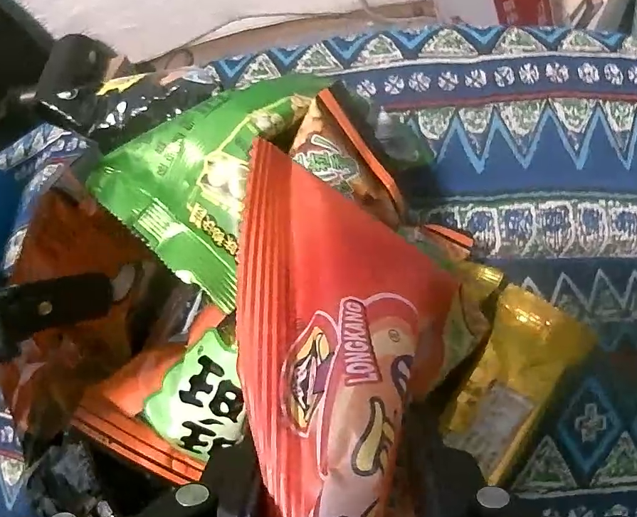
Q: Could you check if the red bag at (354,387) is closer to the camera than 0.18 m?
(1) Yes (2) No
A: 1
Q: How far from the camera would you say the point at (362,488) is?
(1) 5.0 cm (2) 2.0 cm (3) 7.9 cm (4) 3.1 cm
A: 3
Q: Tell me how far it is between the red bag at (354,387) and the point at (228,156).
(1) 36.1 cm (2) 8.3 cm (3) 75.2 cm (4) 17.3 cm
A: 2
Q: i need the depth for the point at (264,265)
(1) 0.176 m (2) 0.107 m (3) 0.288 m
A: 2
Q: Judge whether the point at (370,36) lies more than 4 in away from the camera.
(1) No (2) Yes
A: 2
